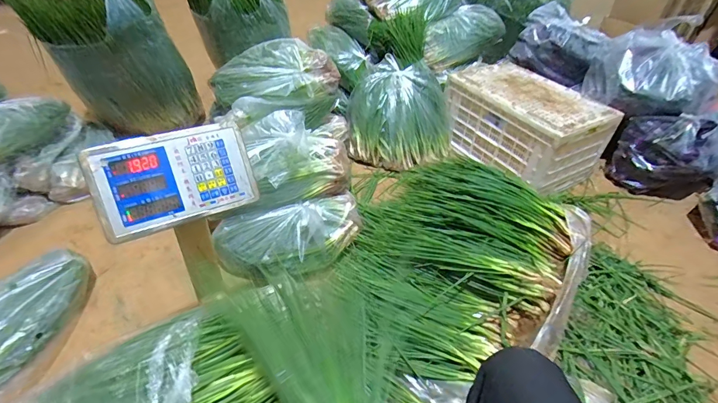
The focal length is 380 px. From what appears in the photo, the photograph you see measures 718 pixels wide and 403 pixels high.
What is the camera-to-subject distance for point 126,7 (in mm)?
1159

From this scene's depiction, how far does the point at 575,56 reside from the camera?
159.0 centimetres

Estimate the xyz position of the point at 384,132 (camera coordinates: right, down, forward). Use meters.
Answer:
(0.098, -0.264, 1.442)

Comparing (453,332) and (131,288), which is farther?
(131,288)

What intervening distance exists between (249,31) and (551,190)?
1346 millimetres

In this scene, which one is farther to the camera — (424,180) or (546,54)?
(546,54)

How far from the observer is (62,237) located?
111.0 cm

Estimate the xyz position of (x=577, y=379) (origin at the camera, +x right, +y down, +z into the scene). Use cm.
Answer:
(49.7, 40.6, 85.3)

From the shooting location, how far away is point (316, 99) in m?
1.376

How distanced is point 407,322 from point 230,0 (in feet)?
4.462

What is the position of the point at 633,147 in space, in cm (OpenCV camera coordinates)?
(102.6, -20.2, 140.2)

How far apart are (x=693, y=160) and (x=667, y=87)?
27.6cm

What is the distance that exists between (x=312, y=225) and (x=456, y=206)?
0.391 m

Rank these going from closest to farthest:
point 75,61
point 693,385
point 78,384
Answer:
point 78,384, point 693,385, point 75,61

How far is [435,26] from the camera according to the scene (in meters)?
1.587

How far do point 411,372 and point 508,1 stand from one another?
197.3 cm

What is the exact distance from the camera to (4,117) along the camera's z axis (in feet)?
3.486

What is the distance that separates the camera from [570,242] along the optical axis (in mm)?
969

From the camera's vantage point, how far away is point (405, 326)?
89.2cm

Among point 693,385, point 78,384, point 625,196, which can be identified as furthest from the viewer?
point 625,196

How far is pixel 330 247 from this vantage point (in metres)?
1.043

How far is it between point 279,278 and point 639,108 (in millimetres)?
1419
